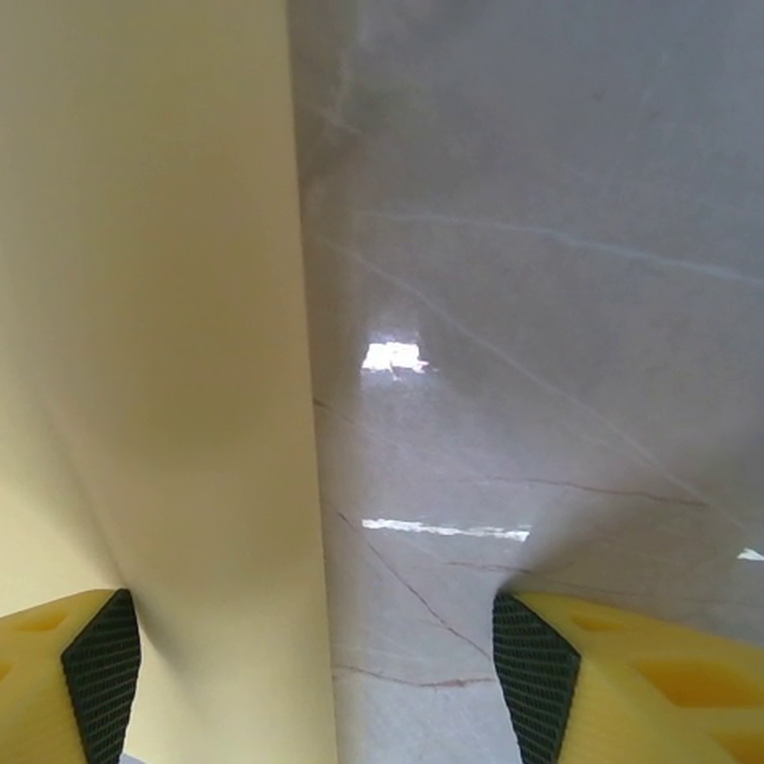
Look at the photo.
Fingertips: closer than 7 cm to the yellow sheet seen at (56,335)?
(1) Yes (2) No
1
